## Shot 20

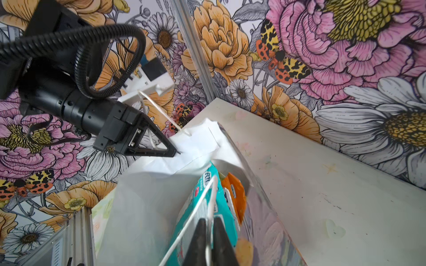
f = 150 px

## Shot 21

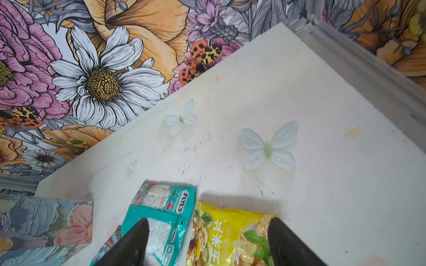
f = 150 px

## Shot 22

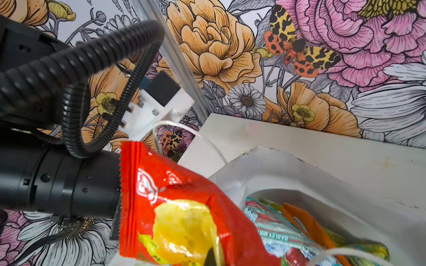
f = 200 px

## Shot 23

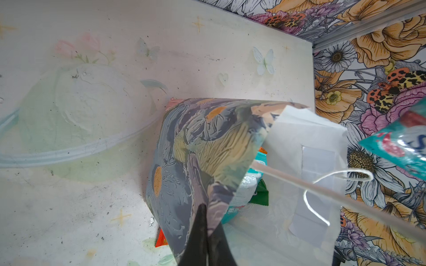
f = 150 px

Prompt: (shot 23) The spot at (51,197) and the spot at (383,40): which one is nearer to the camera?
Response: the spot at (51,197)

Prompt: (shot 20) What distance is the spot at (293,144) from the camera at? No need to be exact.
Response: 450 millimetres

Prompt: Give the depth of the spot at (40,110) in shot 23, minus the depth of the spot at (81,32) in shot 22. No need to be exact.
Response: -204 millimetres

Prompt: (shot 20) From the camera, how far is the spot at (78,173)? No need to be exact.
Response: 533 millimetres

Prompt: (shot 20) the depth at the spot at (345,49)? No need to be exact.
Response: 258 millimetres

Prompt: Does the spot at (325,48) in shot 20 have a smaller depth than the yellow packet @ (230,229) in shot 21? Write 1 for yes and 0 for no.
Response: 0

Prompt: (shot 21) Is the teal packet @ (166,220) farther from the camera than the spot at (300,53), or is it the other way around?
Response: the spot at (300,53)

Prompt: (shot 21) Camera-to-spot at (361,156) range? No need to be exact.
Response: 213 millimetres

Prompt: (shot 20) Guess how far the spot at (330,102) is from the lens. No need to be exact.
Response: 337 millimetres

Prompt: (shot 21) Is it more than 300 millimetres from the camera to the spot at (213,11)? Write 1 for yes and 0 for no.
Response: 1

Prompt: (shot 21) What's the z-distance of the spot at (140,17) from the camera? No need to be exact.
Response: 328 millimetres

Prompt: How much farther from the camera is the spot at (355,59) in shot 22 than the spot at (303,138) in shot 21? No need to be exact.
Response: 84 millimetres

